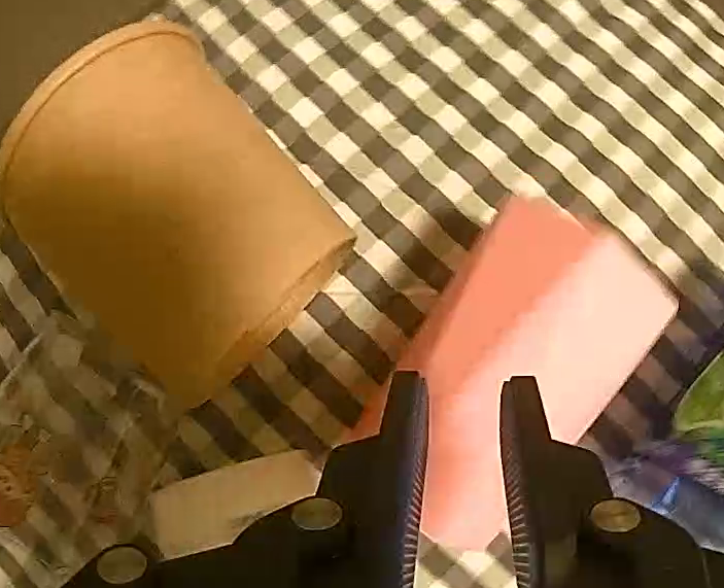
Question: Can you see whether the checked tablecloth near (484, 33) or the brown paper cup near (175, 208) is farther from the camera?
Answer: the checked tablecloth

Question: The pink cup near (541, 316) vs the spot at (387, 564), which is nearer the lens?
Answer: the spot at (387, 564)

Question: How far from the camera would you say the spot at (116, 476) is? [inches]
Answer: 7.1 inches

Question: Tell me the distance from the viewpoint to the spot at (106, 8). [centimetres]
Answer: 48.9 centimetres

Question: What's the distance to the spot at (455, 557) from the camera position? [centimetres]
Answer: 21.0 centimetres

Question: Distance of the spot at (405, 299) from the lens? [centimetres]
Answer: 22.6 centimetres

